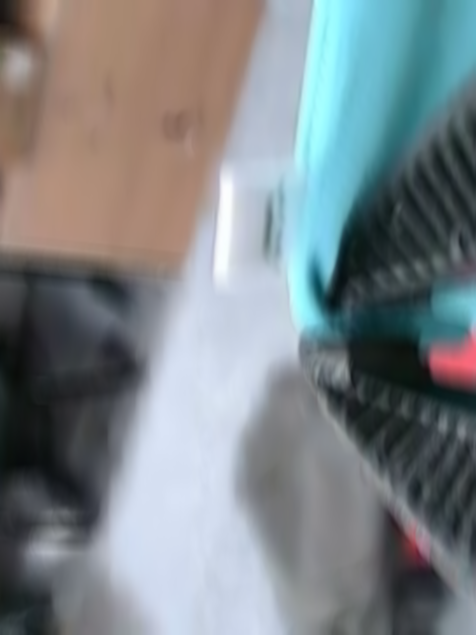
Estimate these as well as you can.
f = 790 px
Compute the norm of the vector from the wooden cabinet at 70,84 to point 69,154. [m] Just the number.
0.12
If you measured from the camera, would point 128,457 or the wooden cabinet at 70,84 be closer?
wooden cabinet at 70,84
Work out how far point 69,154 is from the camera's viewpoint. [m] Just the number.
1.41
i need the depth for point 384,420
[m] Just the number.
0.11
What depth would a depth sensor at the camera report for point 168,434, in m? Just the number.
1.68
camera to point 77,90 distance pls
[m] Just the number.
1.36
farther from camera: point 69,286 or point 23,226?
point 69,286
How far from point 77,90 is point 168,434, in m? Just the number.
0.73
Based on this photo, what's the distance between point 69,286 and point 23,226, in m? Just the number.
0.58
